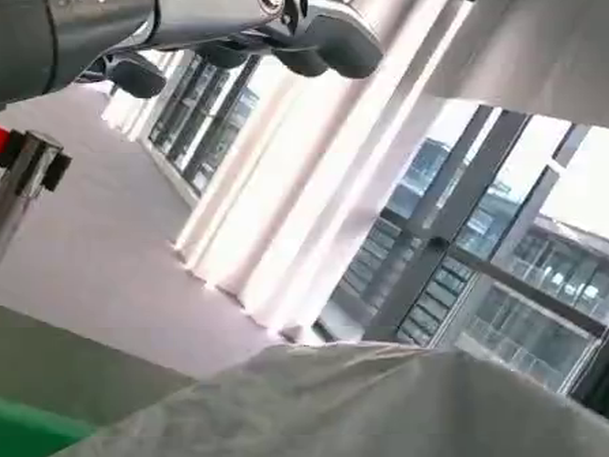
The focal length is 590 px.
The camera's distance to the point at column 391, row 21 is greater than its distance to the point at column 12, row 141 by 8.5 feet.
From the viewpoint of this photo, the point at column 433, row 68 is 10.9 feet away.
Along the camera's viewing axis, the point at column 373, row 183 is 11.1 feet out.
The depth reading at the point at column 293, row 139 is 11.6 feet.
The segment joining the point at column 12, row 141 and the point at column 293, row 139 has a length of 8.9 feet.
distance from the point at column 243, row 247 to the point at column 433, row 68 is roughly 5.0 feet
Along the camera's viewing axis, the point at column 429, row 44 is 10.8 feet out.
